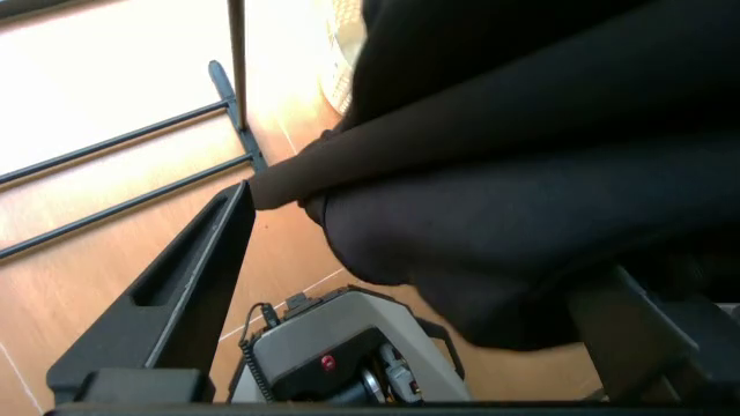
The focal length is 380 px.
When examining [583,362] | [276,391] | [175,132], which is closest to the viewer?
[276,391]

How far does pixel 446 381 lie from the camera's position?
36.91 inches

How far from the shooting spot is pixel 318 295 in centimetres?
113.9

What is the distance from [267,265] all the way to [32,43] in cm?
79.4

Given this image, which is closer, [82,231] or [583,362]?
[82,231]

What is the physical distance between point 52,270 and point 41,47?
21.51 inches

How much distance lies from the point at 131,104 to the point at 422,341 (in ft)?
3.179

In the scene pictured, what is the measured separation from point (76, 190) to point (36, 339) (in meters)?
0.372

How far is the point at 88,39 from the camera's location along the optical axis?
94.3cm

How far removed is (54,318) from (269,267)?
1.733ft

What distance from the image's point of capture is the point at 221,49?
3.476 ft

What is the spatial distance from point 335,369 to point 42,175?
33.48 inches

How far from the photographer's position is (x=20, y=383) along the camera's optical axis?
88.4cm

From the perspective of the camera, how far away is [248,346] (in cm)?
77.8

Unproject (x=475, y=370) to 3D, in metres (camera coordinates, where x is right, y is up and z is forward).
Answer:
(0.358, -0.544, 1.251)

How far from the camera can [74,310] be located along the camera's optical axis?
36.43 inches

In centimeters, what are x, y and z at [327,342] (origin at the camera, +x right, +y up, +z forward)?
(-9.2, -30.5, 85.0)

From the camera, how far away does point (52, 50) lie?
3.002 ft

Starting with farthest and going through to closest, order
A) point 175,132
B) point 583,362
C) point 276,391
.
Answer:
point 583,362 → point 175,132 → point 276,391

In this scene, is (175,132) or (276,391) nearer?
(276,391)

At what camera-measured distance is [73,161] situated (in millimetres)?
928

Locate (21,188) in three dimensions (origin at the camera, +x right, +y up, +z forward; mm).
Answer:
(-832, 45, 890)

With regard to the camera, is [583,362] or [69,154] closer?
[69,154]
